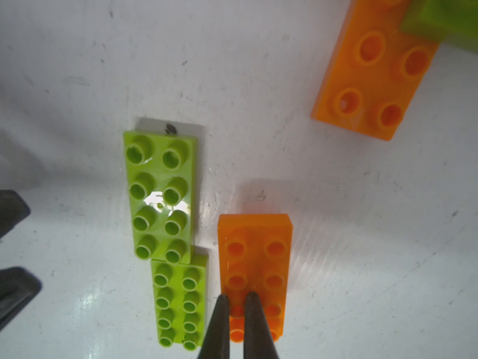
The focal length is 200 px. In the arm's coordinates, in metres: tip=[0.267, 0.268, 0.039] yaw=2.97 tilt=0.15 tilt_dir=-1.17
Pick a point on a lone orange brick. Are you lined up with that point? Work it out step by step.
Lone orange brick: pixel (256, 257)
Going straight down, the gripper lands at: (227, 299)
Gap right in the picture ≈ 0.011 m
Gap up in the picture ≈ 0.023 m
Picture right, in the arm's axes = (cos(yaw), sin(yaw)) = (cos(2.97), sin(2.97)) = (-0.985, 0.171)
Picture up, in the arm's axes = (-sin(yaw), cos(yaw)) = (-0.171, -0.985)
Move = gap right * picture right + gap up * picture up = 0.011 * (-0.985, 0.171) + 0.023 * (-0.171, -0.985) = (-0.015, -0.021) m
Target = tip + move = (0.267, 0.268) + (-0.015, -0.021) = (0.252, 0.247) m
Distance to move = sqrt((-0.015)^2 + (-0.021)^2) = 0.026 m
Lined up (within 0.02 m)? 0.026 >= 0.02, so no
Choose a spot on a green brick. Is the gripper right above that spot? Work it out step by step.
Green brick: pixel (180, 298)
Going straight down, the gripper lands at: (227, 299)
Gap right in the picture ≈ -0.028 m
Gap up in the picture ≈ -0.018 m
Picture right, in the arm's axes = (cos(yaw), sin(yaw)) = (cos(2.97), sin(2.97)) = (-0.985, 0.171)
Picture up, in the arm's axes = (-sin(yaw), cos(yaw)) = (-0.171, -0.985)
Move = gap right * picture right + gap up * picture up = -0.028 * (-0.985, 0.171) + (-0.018) * (-0.171, -0.985) = (0.031, 0.013) m
Target = tip + move = (0.267, 0.268) + (0.031, 0.013) = (0.298, 0.281) m
Distance to move = sqrt(0.031^2 + 0.013^2) = 0.034 m
Lined up (within 0.02 m)? 0.034 >= 0.02, so no
